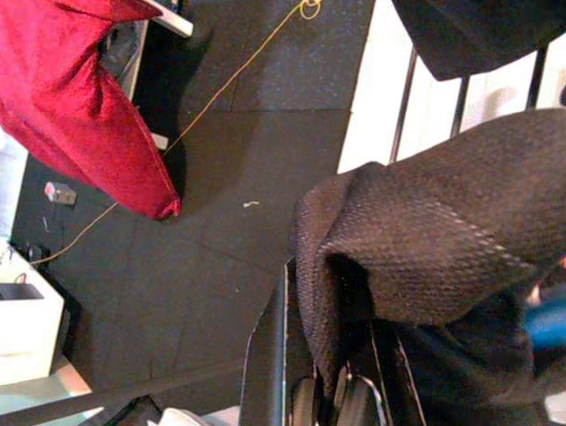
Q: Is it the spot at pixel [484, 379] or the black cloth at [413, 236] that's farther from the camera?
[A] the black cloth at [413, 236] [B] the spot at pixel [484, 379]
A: B
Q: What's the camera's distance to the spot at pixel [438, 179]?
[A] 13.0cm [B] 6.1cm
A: B
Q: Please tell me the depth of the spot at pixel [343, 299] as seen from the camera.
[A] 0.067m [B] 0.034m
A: A
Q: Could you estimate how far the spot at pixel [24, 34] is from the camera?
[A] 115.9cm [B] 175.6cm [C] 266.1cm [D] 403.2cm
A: A
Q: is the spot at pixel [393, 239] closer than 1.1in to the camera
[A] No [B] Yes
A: A
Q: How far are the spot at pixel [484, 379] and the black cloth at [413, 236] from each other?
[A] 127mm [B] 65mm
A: B
